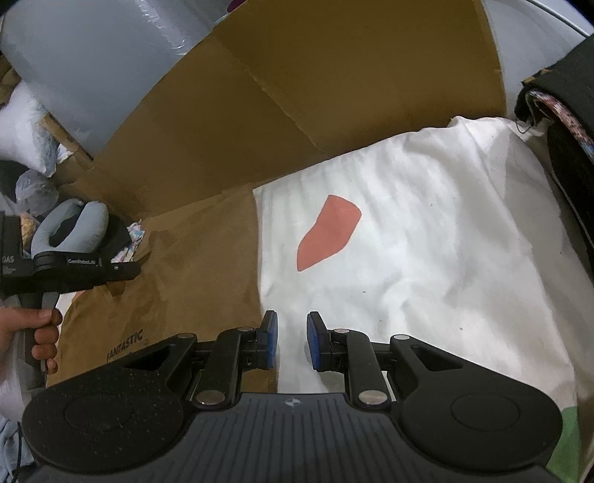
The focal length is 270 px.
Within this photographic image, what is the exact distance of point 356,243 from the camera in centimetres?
22.0

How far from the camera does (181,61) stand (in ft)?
0.905

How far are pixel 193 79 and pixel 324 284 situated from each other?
0.307 metres

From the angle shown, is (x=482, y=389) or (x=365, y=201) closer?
(x=482, y=389)

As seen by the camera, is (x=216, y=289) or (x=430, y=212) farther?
(x=216, y=289)

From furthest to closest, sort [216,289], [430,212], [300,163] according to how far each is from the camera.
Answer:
[300,163]
[216,289]
[430,212]

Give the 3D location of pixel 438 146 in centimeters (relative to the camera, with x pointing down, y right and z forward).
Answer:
(-8.3, 12.3, 20.0)

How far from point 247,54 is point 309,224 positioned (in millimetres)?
188

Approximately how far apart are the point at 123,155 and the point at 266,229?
0.419m

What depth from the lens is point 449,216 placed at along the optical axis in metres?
0.178

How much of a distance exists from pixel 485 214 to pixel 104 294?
24.01 inches

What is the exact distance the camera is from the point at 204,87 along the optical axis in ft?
1.001

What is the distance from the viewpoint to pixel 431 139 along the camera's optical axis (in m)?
0.209

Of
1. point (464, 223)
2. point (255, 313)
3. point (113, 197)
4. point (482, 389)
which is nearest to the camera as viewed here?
point (482, 389)

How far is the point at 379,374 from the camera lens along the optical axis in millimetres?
65

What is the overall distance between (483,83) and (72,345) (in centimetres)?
78.4

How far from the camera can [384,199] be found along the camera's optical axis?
228 millimetres

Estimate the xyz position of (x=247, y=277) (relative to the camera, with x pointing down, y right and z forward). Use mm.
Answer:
(32, -46, 265)

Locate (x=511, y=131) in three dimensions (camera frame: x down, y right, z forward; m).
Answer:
(-0.097, 0.188, 0.166)

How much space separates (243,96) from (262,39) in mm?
102

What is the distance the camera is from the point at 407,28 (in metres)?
0.167

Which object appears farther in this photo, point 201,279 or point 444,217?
point 201,279

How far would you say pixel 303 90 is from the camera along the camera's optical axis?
0.262m
